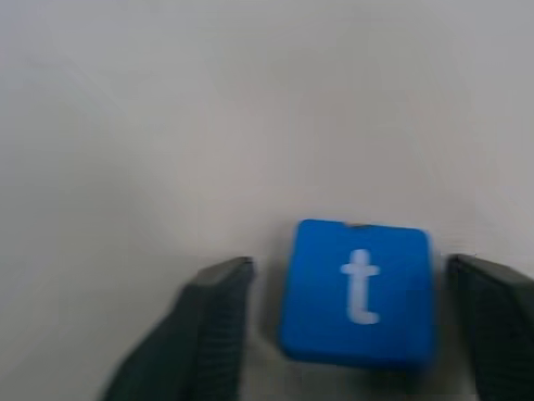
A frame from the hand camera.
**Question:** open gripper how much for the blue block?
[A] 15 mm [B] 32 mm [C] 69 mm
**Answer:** B

